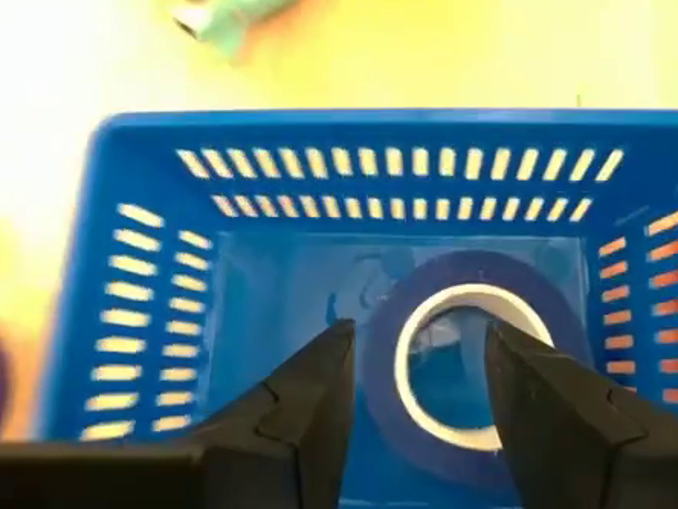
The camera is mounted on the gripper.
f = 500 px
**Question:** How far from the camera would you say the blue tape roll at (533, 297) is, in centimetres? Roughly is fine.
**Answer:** 15

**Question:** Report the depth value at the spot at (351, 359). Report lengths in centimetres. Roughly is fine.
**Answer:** 10

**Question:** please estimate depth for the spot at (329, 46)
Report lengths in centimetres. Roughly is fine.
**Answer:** 19

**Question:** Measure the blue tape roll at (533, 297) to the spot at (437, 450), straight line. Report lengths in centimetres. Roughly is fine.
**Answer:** 5

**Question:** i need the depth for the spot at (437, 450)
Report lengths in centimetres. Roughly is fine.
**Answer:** 15

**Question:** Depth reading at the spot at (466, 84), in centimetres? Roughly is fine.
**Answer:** 18

